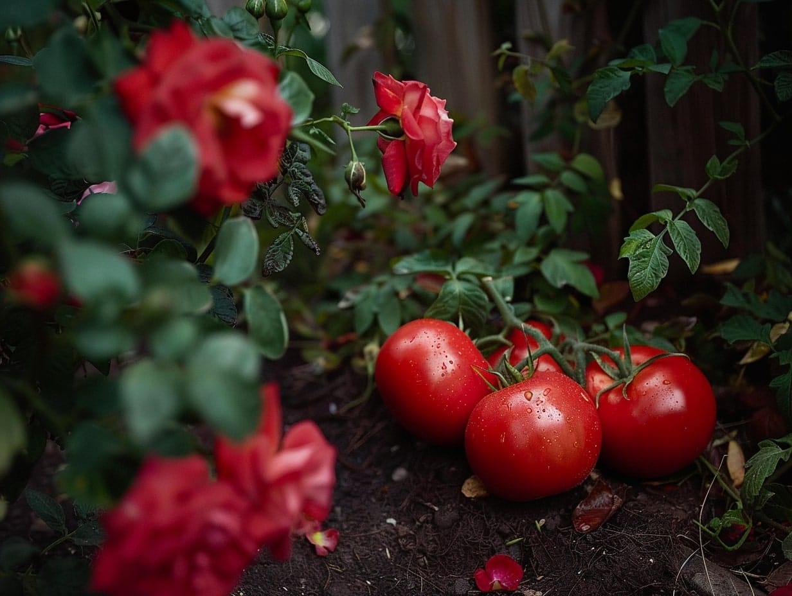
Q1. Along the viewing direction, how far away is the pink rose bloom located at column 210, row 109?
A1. Depth: 40.0 cm.

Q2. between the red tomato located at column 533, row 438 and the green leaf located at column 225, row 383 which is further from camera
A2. The more distant is the red tomato.

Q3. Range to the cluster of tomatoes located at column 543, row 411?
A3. The depth is 57.9 cm.

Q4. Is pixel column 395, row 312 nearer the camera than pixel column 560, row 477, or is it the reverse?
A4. Should be pixel column 560, row 477.

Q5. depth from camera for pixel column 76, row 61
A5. I'd estimate 41.7 cm.

